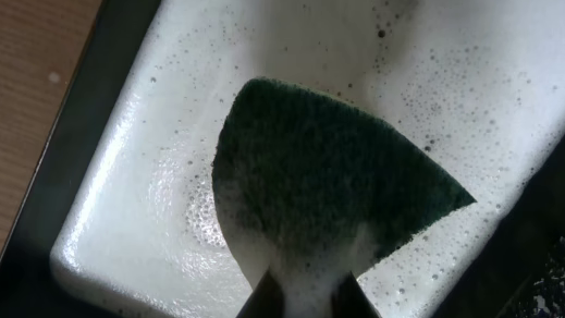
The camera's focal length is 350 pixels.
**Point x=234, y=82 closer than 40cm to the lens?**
yes

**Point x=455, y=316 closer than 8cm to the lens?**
no

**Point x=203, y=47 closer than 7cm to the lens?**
no

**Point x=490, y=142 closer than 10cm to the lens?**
no

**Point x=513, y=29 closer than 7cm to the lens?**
no

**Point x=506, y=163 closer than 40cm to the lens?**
yes

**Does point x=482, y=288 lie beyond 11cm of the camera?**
yes

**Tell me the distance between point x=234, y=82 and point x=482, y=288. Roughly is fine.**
15cm

